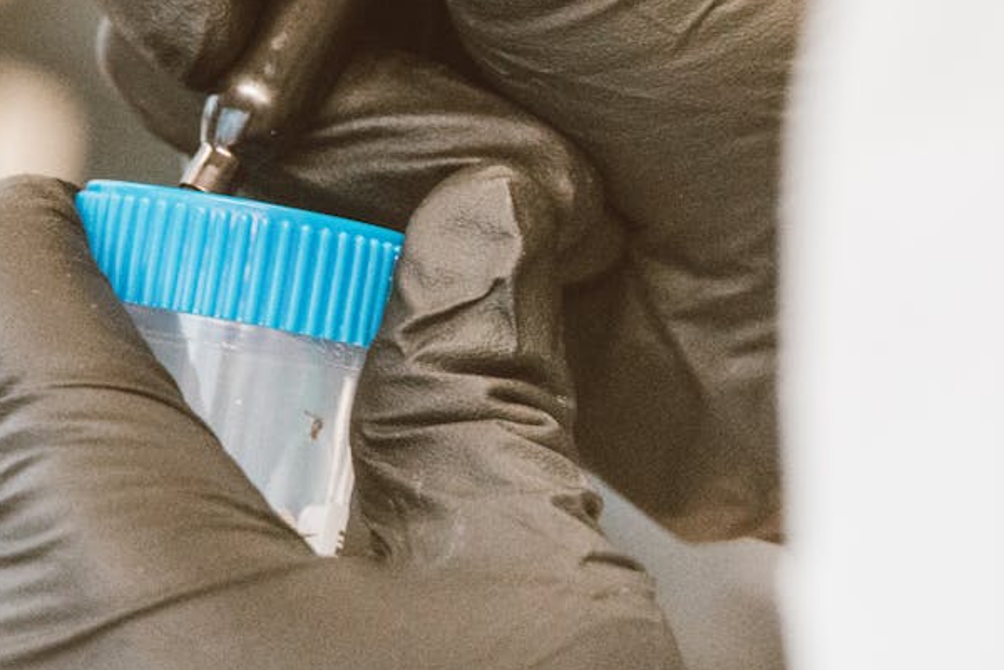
Can you estimate how long the blue screw cap seen at (240,260) is in metres? Use a full sentence. -> At full length, the blue screw cap seen at (240,260) measures close to 0.032 meters.
Grasp planning: width of the plastic sample tube seen at (253,329) in metres? Use a full sentence. -> In reality, the plastic sample tube seen at (253,329) is 0.028 meters wide.
How far is the blue screw cap seen at (240,260) to the plastic sample tube seen at (253,329) in metres? Use a full sentence. -> Measured point to point, the blue screw cap seen at (240,260) and the plastic sample tube seen at (253,329) are 0.013 meters apart.
